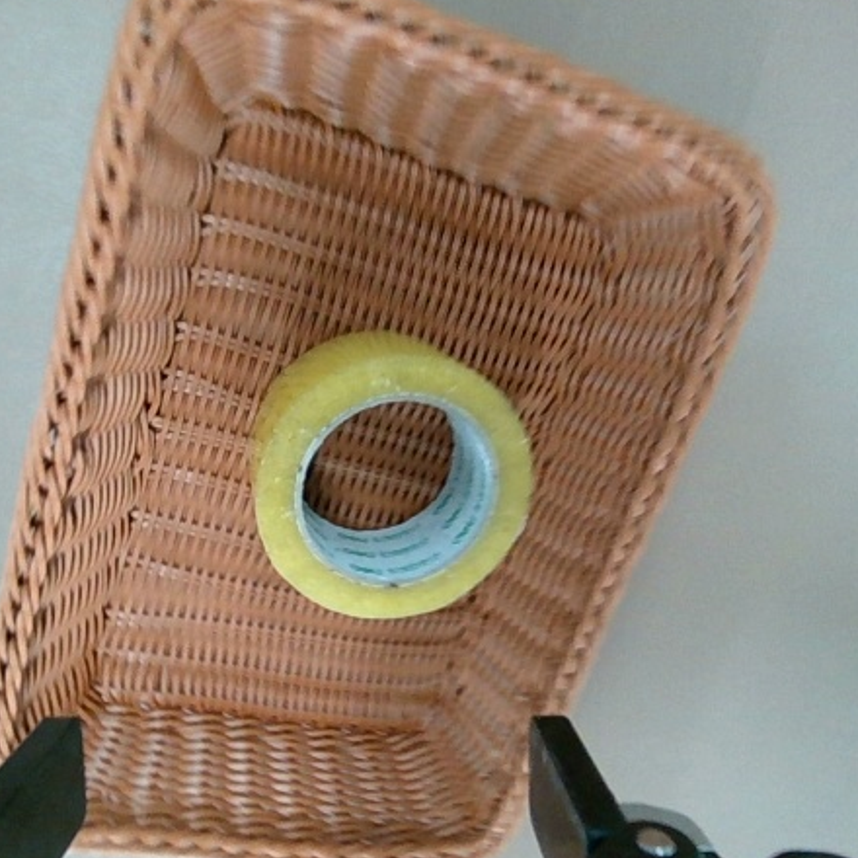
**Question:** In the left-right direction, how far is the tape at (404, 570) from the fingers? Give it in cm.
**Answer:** Right: 3.0cm

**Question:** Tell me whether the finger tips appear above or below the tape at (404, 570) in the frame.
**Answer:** Below

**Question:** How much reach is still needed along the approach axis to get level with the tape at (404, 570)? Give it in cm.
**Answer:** 15.4cm

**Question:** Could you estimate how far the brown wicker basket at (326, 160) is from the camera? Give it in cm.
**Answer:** 30.3cm

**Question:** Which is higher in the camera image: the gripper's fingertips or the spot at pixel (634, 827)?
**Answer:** The gripper's fingertips

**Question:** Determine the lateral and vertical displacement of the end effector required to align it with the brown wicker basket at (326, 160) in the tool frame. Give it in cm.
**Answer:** Left: 0.2cm / up: 16.5cm

